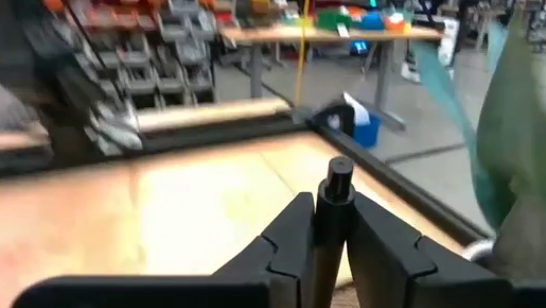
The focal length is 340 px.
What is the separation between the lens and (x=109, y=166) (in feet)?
1.556

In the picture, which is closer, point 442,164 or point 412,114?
point 442,164

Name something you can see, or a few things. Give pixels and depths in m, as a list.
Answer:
- black pen (334,193): 0.093 m

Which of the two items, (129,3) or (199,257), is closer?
(199,257)

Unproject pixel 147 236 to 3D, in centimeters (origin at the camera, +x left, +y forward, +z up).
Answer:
(12.5, 35.4, -8.3)

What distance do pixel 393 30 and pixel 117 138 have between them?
233.1 centimetres

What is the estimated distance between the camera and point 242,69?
389.8cm

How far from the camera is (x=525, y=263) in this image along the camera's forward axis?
6.46 inches

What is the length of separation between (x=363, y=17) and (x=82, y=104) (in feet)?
7.226

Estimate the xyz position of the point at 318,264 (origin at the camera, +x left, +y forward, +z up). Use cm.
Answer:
(-1.3, 10.0, -3.2)

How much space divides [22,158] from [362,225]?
1.650 feet

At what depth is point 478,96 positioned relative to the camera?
3.430 m

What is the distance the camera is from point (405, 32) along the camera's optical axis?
2.387 metres

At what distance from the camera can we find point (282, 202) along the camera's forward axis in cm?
40.7

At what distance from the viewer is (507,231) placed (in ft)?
0.531

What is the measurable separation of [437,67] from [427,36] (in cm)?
260.3

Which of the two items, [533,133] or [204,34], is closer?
[533,133]

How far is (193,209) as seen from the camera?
39.3cm
